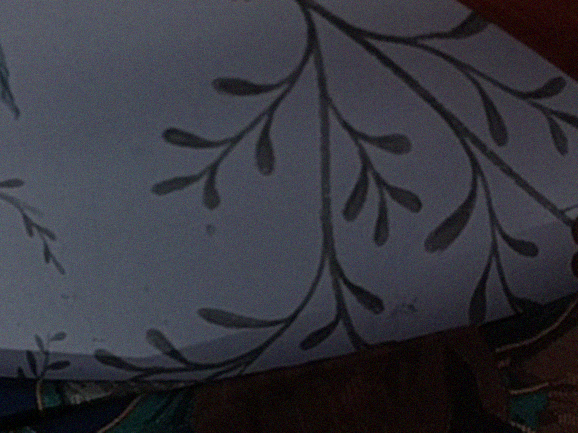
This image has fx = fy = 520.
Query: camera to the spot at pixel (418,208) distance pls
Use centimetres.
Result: 8.3
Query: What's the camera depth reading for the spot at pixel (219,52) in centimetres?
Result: 7.8
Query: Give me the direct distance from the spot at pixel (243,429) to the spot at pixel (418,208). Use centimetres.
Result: 4.7
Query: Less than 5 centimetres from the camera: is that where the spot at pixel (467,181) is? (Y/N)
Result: N
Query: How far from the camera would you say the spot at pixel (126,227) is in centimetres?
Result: 8.2
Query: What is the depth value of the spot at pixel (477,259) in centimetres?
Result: 8.5
